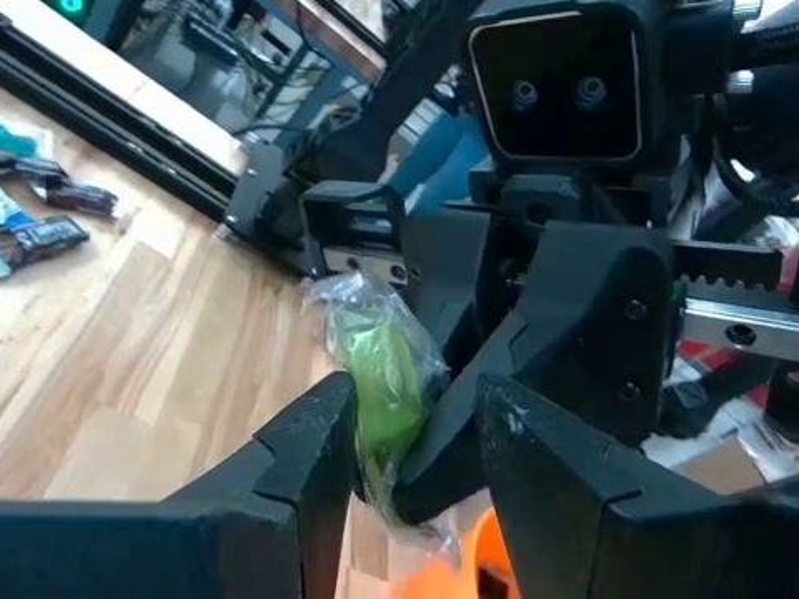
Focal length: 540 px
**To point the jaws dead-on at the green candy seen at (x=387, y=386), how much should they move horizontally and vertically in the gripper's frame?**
About 0.7 cm to the left and 0.1 cm up.

